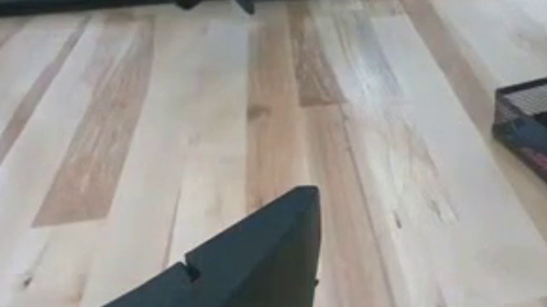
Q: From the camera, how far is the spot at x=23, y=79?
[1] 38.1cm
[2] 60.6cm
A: [2]
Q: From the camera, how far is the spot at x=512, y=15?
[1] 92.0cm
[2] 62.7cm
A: [2]
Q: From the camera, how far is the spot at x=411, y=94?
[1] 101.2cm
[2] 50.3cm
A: [2]
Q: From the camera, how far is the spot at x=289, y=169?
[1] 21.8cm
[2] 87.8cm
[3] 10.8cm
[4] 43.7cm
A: [4]
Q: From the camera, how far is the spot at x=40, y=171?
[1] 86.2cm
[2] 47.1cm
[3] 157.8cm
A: [2]
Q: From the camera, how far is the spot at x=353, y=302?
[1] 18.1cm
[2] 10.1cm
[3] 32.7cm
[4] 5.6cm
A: [3]
